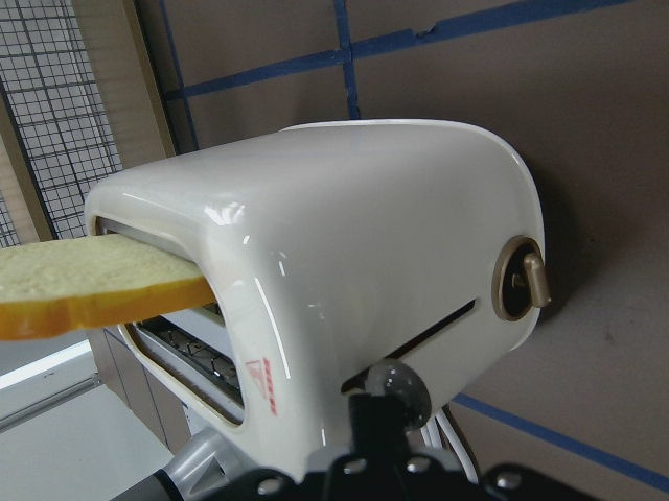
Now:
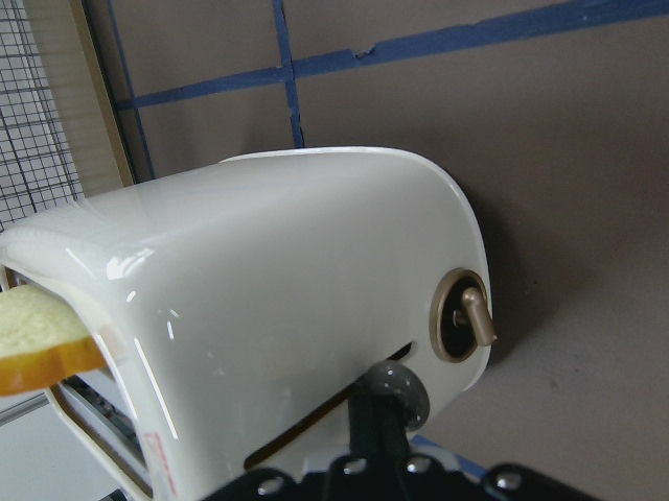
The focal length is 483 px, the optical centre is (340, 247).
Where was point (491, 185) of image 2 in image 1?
[550, 150]
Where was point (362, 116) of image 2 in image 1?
[420, 92]
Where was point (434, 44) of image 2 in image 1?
[495, 20]
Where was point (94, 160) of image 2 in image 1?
[142, 149]
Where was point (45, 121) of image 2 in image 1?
[91, 114]
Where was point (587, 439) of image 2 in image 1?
[641, 388]
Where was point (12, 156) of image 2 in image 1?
[61, 147]
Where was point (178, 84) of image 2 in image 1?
[231, 71]
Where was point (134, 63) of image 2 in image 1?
[185, 53]
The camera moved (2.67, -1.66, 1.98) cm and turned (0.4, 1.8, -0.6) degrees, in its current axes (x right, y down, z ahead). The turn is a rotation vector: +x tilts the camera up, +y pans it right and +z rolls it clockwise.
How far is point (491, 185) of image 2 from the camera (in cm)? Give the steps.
In image 1: (550, 150)
Lens distortion: small
With the camera's turn undone = (550, 150) rotated by (-0.4, -1.8, 0.6) degrees = (533, 157)
Disparity in x = 533 − 491 = 42 px
Pixels from centre = 533 − 340 = 193 px
Depth = (focal length × move right − pixels from centre × move ahead) ÷ disparity = (483 × 2.67 − 193 × 1.98) ÷ 42 = (1289.61 − 382.14) ÷ 42 = 907.47 ÷ 42 = 21.6 cm
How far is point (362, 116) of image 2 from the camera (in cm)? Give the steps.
In image 1: (420, 92)
Lens distortion: small
With the camera's turn undone = (420, 92) rotated by (-0.4, -1.8, 0.6) degrees = (406, 97)
Disparity in x = 406 − 362 = 44 px
Pixels from centre = 406 − 340 = 66 px
Depth = (focal length × move right − pixels from centre × move ahead) ÷ disparity = (483 × 2.67 − 66 × 1.98) ÷ 44 = (1289.61 − 130.68) ÷ 44 = 1158.93 ÷ 44 = 26.3 cm
